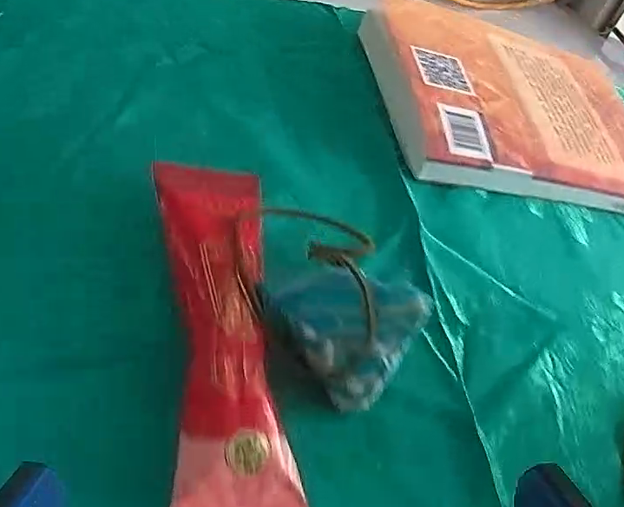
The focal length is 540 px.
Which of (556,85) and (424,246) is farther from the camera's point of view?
(556,85)

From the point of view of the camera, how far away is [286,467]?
152mm

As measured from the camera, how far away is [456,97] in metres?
0.277

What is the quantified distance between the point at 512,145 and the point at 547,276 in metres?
0.073

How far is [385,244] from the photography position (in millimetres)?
234

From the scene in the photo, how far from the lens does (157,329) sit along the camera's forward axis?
183 mm

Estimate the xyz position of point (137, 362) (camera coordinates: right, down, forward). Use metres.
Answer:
(-0.060, 0.037, 0.174)

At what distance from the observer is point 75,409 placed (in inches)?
6.22

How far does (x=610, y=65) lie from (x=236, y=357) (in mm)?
2316

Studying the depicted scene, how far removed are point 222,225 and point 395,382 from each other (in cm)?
8.6

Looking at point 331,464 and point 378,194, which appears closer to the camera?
point 331,464

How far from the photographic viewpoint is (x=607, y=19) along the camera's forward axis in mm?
2005

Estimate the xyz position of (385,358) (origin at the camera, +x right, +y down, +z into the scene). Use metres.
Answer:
(0.024, 0.034, 0.171)

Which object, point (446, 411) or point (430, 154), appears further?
point (430, 154)

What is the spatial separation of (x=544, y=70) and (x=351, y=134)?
164 mm

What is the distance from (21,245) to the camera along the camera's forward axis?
0.617 feet

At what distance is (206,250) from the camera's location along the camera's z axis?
0.178m

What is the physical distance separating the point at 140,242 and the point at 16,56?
0.506ft

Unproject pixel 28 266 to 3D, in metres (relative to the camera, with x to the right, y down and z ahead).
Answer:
(-0.108, 0.003, 0.184)

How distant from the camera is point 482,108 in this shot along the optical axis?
0.279m

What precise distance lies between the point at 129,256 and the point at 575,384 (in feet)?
0.652

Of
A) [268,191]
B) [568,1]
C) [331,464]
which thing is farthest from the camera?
[568,1]

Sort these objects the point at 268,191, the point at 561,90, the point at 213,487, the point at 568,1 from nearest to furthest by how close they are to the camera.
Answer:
1. the point at 213,487
2. the point at 268,191
3. the point at 561,90
4. the point at 568,1
